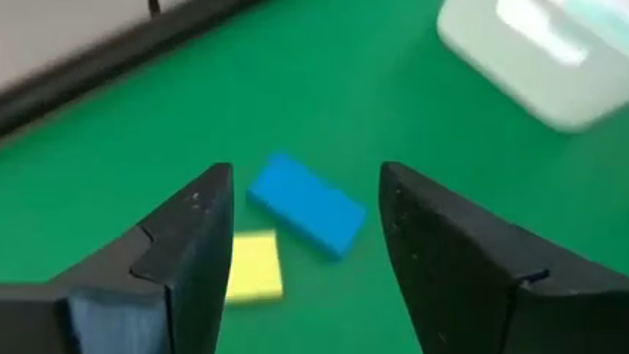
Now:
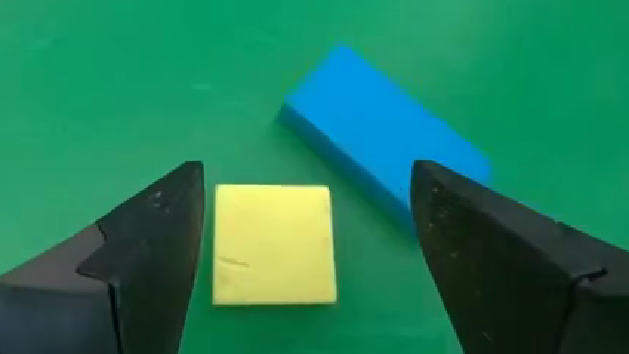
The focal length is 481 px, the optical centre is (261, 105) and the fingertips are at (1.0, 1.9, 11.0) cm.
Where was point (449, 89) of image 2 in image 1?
[349, 170]
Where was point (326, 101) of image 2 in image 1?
[271, 187]
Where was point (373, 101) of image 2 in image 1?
[299, 184]
